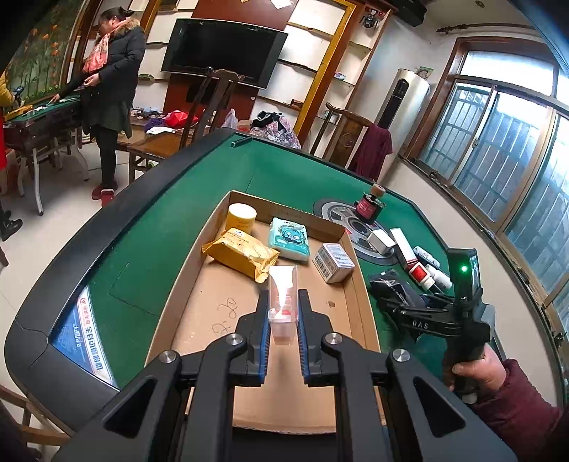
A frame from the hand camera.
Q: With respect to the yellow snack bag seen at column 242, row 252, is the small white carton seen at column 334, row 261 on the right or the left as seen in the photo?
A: right
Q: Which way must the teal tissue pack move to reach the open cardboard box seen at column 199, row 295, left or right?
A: left
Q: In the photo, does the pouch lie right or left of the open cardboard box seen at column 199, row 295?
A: right
